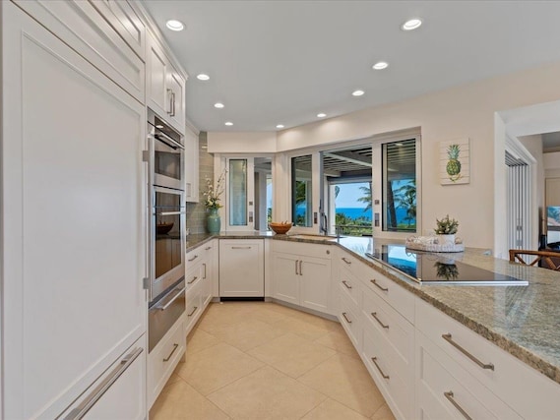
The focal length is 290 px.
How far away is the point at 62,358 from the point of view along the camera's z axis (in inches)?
36.0

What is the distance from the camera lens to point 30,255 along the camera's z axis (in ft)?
2.59

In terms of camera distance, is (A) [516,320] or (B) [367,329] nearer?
(A) [516,320]

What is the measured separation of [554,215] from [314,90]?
533 cm

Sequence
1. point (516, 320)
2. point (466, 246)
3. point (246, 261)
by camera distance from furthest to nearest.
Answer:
point (246, 261)
point (466, 246)
point (516, 320)

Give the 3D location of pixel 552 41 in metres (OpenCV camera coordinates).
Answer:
(1.82, -1.13, 1.97)

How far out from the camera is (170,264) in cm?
187

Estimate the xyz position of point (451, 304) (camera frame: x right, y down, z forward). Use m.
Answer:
(0.64, 0.36, 1.10)

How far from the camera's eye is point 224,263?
11.8 ft

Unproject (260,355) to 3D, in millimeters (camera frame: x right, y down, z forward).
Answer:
(-163, 1191, 2338)

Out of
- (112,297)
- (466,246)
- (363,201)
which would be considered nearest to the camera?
(112,297)

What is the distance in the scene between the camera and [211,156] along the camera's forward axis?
425 centimetres

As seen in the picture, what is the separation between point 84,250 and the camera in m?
1.03

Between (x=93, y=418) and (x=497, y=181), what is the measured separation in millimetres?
3159

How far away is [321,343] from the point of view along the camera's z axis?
2.57 metres

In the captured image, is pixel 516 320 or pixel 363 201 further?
pixel 363 201

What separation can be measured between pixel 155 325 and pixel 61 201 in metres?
1.02

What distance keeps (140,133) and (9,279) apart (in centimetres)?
96

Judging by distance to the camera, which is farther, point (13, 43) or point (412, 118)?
point (412, 118)

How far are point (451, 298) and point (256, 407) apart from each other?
1314 millimetres

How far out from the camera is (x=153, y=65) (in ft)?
5.51

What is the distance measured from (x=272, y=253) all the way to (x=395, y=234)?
147 cm

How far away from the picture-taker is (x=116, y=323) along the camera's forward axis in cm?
124
